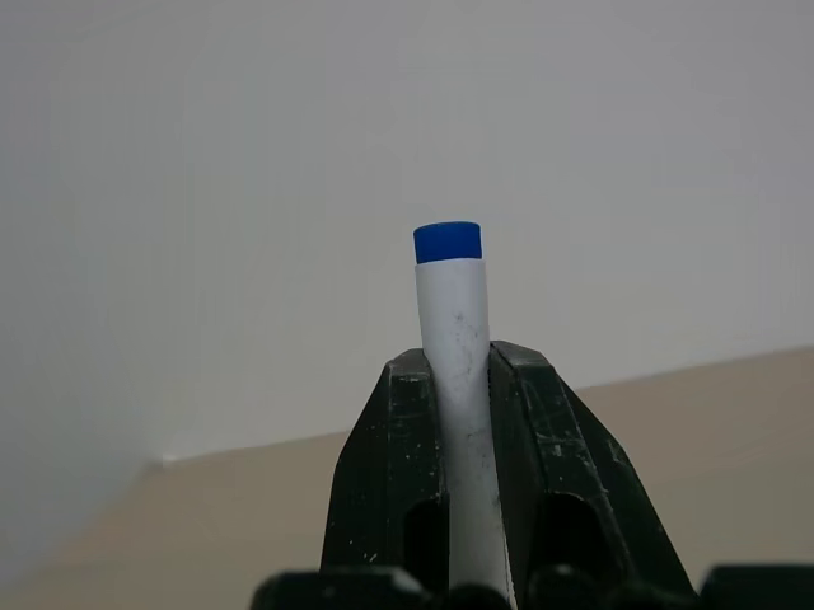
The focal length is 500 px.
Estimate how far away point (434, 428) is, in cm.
6.8
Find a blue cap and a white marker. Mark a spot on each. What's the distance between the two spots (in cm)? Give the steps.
Blue cap: at (441, 240), depth ≈ 9.0 cm
White marker: at (450, 273), depth ≈ 8.9 cm
Offset across the image ≈ 0.6 cm
Depth offset = 9.0 - 8.9 = 0.1 cm
Total distance = √(offset across the image² + depth offset²) = √(0.6² + 0.1²) = 0.6 cm
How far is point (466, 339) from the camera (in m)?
0.089
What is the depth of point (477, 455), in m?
0.088
